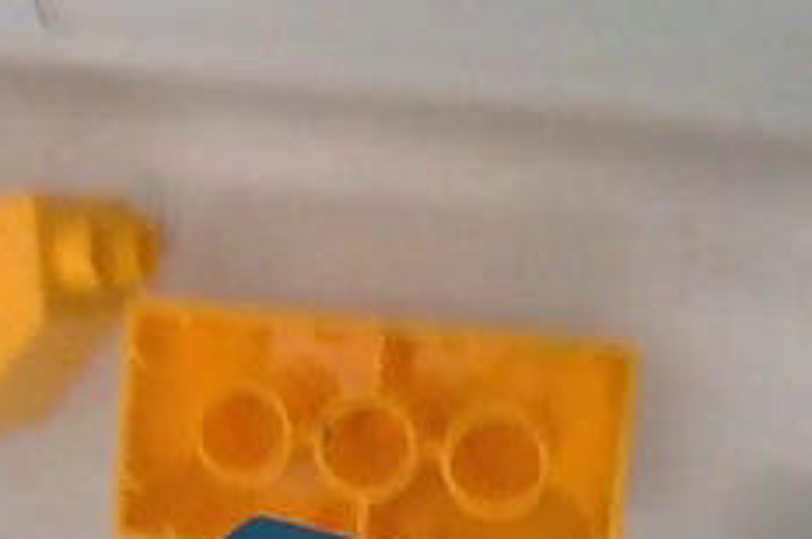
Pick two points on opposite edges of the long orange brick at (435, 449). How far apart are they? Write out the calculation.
Physical span ≈ 6.3 cm
Edges: (122, 416), (623, 470)
Apparent span = √((623 − 122)² + (470 − 416)²) = 504 px
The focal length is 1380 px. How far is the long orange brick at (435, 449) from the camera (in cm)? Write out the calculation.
Distance from the camera = focal length × physical span / apparent span = 1380 × 6.3 / 504 = 17.2 cm
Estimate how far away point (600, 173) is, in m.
0.181
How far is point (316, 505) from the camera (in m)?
0.175
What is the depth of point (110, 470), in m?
0.202
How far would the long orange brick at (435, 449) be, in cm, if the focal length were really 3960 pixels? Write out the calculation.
Distance from the camera = focal length × physical span / apparent span = 3960 × 6.3 / 504 = 49.5 cm
